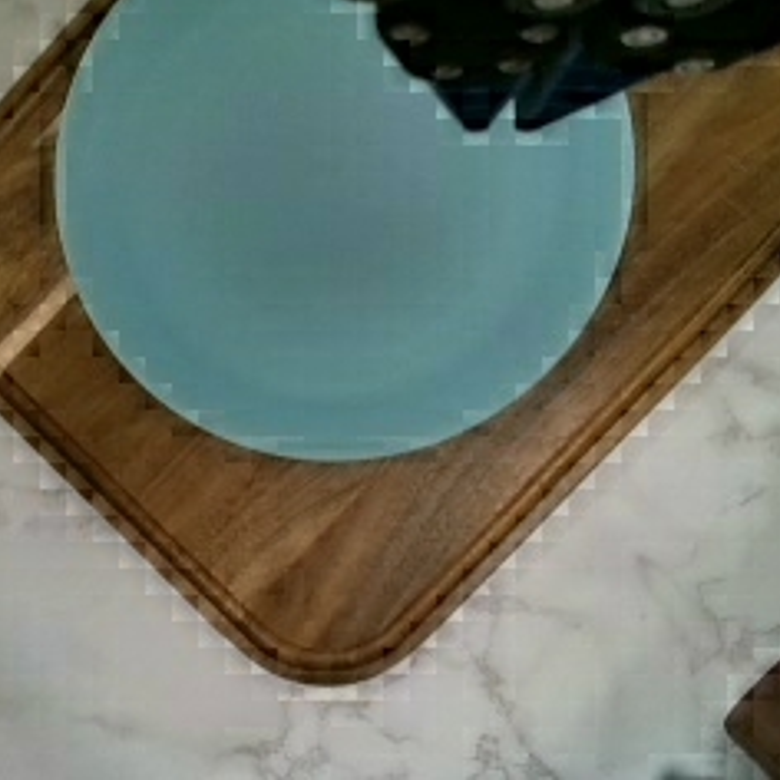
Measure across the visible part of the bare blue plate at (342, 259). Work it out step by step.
Physical size ≈ 24.6 cm
Opposite edges: (62, 136), (579, 327)
Size in the image = √((579 − 62)² + (327 − 136)²) = 551 px
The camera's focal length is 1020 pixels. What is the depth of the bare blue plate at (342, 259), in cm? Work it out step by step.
Distance from the camera = focal length × physical size ÷ size in the image = 1020 × 24.6 ÷ 551 = 45.5 cm
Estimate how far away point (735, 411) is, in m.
0.455
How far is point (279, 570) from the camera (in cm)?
46.3
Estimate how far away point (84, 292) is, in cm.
45.9
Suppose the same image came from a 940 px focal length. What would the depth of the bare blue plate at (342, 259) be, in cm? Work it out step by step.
Distance from the camera = focal length × physical size ÷ size in the image = 940 × 24.6 ÷ 551 = 42.0 cm
